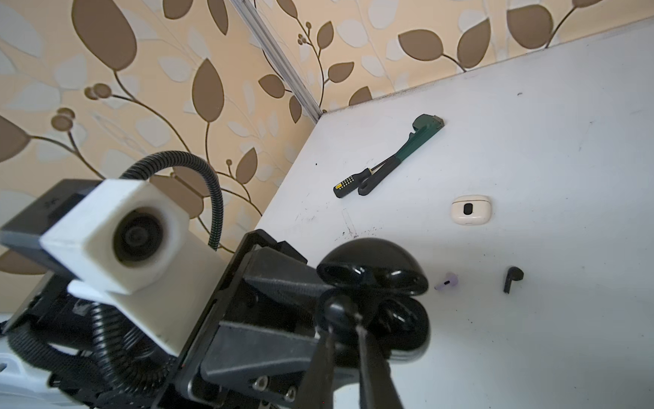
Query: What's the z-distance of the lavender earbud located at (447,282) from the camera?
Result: It's about 0.332m away.
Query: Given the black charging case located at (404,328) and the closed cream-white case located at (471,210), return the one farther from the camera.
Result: The closed cream-white case, I'd say.
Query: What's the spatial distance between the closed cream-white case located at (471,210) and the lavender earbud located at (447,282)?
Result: Roughly 0.103m in a straight line.
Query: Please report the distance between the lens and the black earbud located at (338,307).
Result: 0.102m, roughly.
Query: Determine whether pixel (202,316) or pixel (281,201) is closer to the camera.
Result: Pixel (202,316).
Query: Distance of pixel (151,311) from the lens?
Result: About 0.118m.
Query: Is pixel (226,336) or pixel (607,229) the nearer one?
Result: Pixel (226,336) is nearer.
